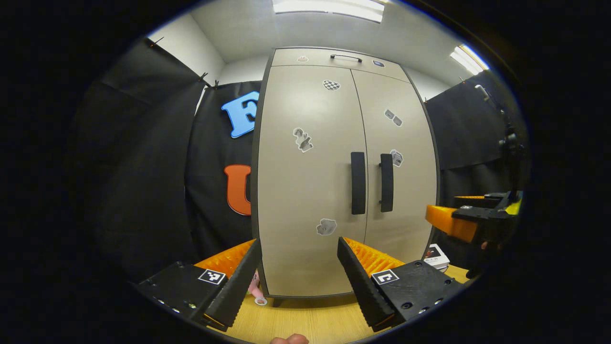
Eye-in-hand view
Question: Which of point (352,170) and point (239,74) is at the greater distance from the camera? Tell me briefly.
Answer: point (239,74)

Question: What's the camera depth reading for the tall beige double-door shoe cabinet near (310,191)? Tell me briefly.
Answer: Close to 313 mm.

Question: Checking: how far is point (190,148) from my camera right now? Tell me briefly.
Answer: Close to 629 mm.

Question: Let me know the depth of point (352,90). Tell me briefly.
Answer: Point (352,90) sits about 339 mm away.

